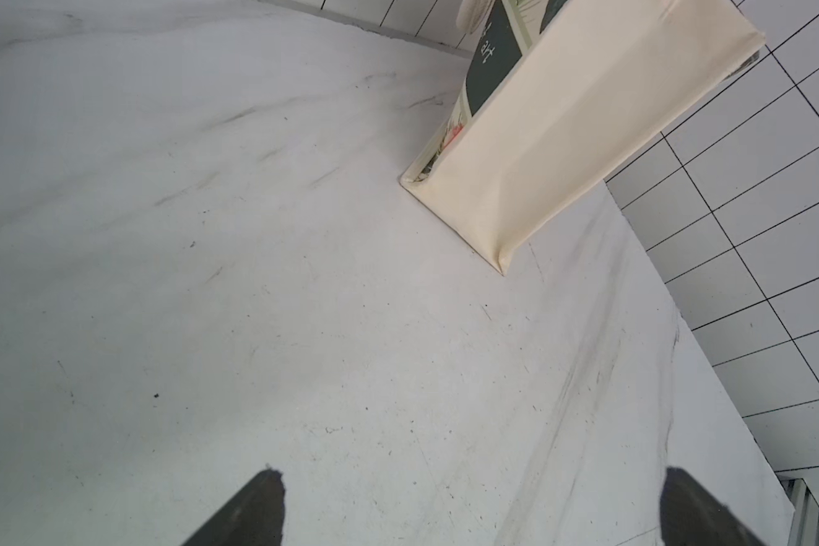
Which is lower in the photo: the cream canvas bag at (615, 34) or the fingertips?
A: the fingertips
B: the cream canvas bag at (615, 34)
A

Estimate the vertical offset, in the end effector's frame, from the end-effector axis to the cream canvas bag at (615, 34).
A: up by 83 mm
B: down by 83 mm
A

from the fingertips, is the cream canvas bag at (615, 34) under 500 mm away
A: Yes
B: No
A

